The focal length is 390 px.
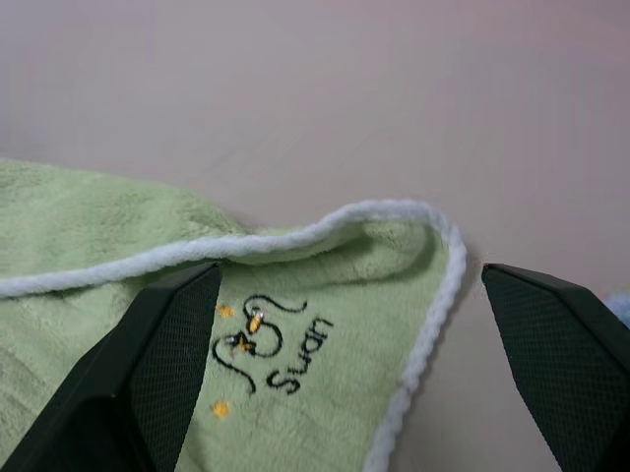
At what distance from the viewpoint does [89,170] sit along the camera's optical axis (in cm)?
24.6

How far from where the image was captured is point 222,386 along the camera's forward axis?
0.157m

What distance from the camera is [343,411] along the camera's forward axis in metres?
0.149

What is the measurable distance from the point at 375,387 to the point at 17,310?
0.162 m

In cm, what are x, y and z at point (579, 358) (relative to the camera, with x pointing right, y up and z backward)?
(4.7, -2.1, -6.6)

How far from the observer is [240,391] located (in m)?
0.155

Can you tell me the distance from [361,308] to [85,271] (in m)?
0.125

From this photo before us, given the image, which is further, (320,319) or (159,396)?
(320,319)

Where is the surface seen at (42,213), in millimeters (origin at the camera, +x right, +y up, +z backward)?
(-143, 12, -208)

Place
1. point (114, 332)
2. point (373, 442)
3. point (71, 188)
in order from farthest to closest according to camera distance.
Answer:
point (71, 188) > point (373, 442) > point (114, 332)

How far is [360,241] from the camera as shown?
180 millimetres

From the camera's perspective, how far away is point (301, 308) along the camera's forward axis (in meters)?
0.178

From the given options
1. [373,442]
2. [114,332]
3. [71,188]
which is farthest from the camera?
[71,188]

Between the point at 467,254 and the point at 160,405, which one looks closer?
the point at 160,405

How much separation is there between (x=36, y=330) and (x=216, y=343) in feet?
0.258

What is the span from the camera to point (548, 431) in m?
0.074

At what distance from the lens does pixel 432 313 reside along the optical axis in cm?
17.1

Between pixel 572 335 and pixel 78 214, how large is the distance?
0.699 ft

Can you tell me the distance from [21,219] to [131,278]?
8.9 centimetres

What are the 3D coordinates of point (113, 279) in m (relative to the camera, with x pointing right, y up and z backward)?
(-0.086, -0.019, -0.171)

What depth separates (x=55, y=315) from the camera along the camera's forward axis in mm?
171

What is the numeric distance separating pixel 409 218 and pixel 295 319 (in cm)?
6.8

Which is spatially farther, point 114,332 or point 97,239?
point 97,239
